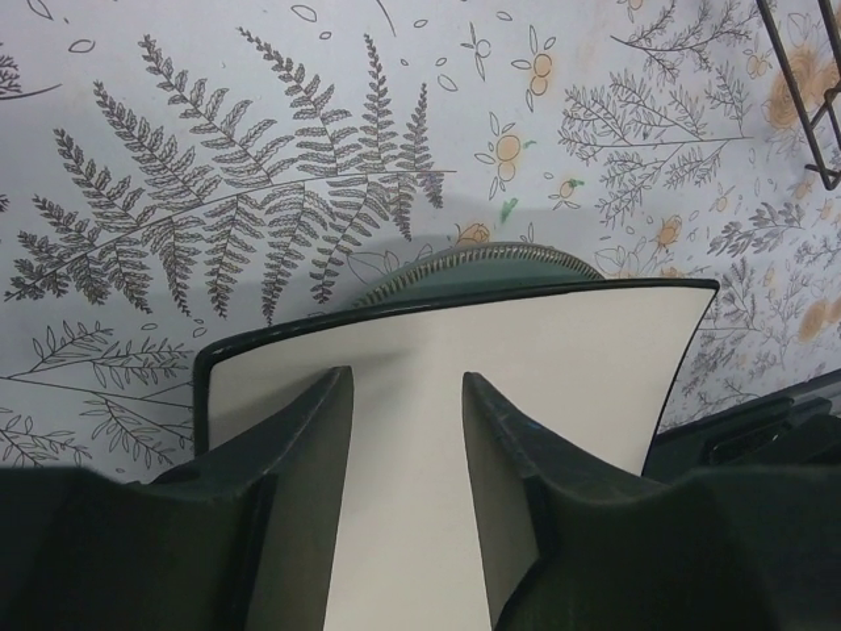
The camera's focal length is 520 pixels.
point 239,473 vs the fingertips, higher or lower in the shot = lower
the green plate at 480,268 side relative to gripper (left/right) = right
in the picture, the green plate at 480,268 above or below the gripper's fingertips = above
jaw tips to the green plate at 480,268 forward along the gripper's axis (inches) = 2.0
